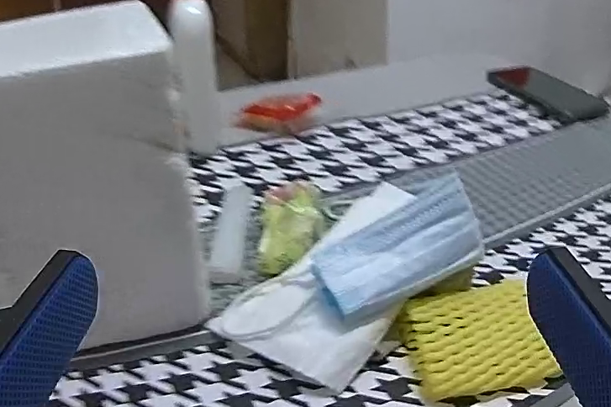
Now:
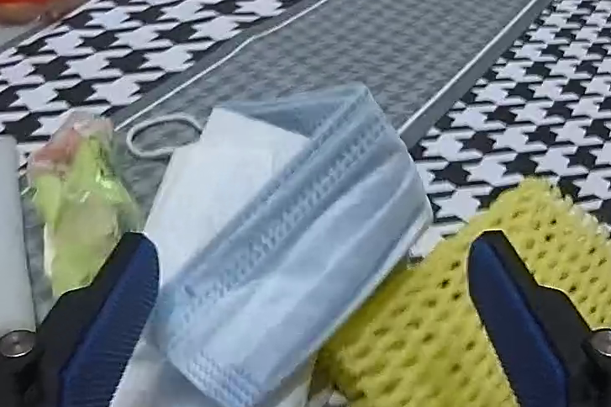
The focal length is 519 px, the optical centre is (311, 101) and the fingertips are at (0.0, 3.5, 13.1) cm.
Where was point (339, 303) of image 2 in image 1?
[417, 274]
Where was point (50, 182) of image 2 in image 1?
[275, 207]
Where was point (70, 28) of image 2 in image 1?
[300, 141]
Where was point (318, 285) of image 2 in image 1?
[408, 262]
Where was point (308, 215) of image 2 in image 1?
[413, 229]
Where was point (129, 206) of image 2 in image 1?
[321, 223]
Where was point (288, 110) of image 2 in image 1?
[420, 188]
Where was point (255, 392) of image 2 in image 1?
[359, 303]
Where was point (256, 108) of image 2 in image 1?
[404, 187]
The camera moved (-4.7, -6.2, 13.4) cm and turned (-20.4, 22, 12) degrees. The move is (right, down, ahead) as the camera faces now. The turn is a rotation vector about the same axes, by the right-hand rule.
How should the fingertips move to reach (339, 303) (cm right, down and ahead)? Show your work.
Same point in image 1: (417, 274)
Lens distortion: small
Without the rotation = (417, 274) rotated by (20.4, -22, -12) degrees = (227, 78)
Parallax in y = 78 - 303 = -225 px
Pixels from centre = 78 - 101 = -23 px
Depth = (focal length · move down - pixels from centre · move ahead) / parallax = (519 · (-6.2) - (-23) · 13.4) / (-225) = (-3217.8 - (-308.2)) / (-225) = -2909.6 / (-225) = 12.9 cm
Right of the camera ≈ 0.7 cm
Down from the camera ≈ 5.3 cm
Offset = (right, down, depth) - fingertips = (0.7, 5.3, 12.9) - (0.0, 3.5, 13.1) = (0.7, 1.8, -0.2) cm
Between the fingers? maybe
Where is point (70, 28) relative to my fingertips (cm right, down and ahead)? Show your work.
Same point in image 1: (300, 141)
Lens distortion: too large to triangulate
Estimated depth ≈ 31.2 cm
Right of the camera ≈ -15.9 cm
Down from the camera ≈ -4.8 cm
Offset = (right, down, depth) - fingertips = (-15.9, -4.8, 31.2) - (0.0, 3.5, 13.1) = (-15.9, -8.3, 18.1) cm
Between the fingers? no
